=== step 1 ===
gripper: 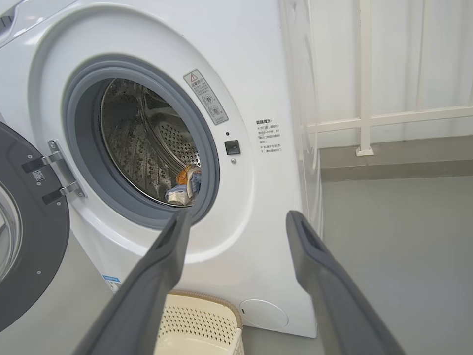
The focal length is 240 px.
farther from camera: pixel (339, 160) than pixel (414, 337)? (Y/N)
Y.
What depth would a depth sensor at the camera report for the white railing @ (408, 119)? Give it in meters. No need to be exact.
Around 0.92 m.
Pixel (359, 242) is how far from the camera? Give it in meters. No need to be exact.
Around 0.73 m.
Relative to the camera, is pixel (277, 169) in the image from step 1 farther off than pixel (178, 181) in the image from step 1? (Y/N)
N.
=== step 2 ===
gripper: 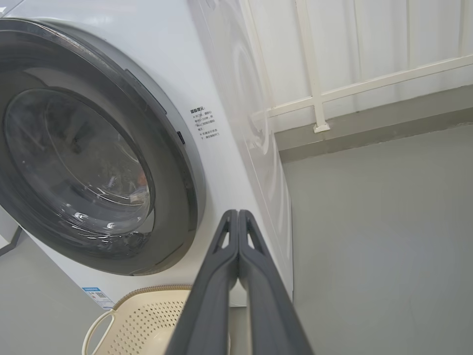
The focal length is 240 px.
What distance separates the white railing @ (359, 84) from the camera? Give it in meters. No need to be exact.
Around 0.97 m.
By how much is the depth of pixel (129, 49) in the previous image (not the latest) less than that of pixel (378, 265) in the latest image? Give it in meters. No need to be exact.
0.23 m.
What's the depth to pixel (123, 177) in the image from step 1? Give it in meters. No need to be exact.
Around 0.55 m.
